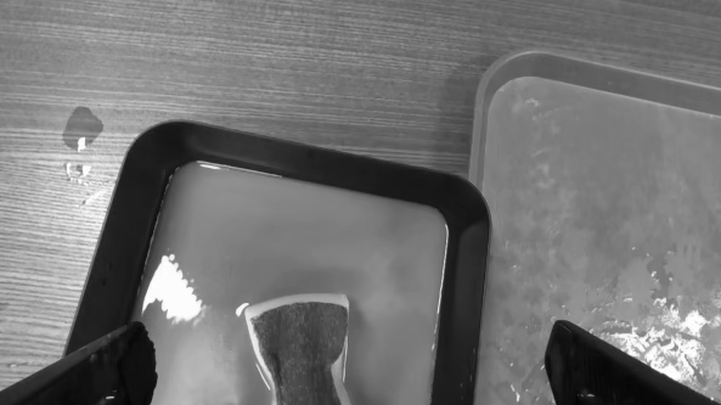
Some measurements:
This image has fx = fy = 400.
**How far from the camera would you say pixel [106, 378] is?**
77 mm.

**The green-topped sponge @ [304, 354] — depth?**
191 mm.

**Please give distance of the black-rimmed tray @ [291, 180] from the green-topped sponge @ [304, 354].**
101 mm.

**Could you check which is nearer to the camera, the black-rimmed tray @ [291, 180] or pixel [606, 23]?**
The black-rimmed tray @ [291, 180].

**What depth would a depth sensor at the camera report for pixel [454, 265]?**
233 mm.

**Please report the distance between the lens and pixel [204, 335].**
214 mm.

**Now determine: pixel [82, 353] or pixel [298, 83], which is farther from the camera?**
Pixel [298, 83].

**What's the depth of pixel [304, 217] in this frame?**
235 mm.

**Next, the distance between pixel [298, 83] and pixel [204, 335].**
165 mm.

